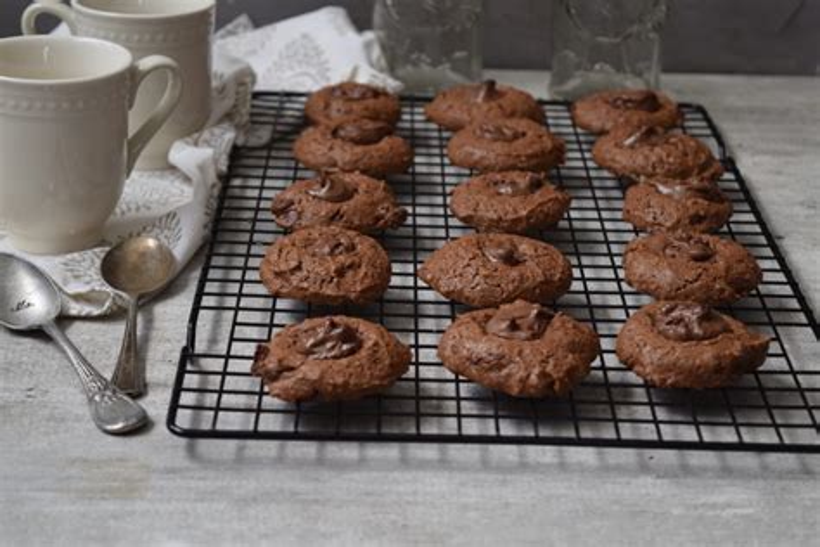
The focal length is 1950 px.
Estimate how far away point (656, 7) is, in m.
1.344
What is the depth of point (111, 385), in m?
0.945
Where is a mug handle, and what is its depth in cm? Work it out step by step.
Location: (160, 108)
Edges: (130, 173), (165, 57)
Apparent size = √((165 - 130)² + (173 - 57)²) = 121 px
Physical size ≈ 6.9 cm
Distance = focal length · physical size / apparent size = 1950 · 6.9 / 121 = 111.2 cm
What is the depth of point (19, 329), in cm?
99.8
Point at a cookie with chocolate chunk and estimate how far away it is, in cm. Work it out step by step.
Location: (331, 360)
Edges: (251, 367), (409, 353)
Apparent size = √((409 - 251)² + (367 - 353)²) = 159 px
Physical size ≈ 7.6 cm
Distance = focal length · physical size / apparent size = 1950 · 7.6 / 159 = 93.2 cm
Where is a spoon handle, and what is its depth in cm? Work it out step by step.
Location: (101, 390)
Edges: (45, 324), (132, 430)
Apparent size = √((132 - 45)² + (430 - 324)²) = 137 px
Physical size ≈ 6.5 cm
Distance = focal length · physical size / apparent size = 1950 · 6.5 / 137 = 92.5 cm
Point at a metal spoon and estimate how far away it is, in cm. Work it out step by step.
Location: (135, 281)
Edges: (127, 392), (142, 236)
Apparent size = √((142 - 127)² + (392 - 236)²) = 157 px
Physical size ≈ 8.4 cm
Distance = focal length · physical size / apparent size = 1950 · 8.4 / 157 = 104.3 cm
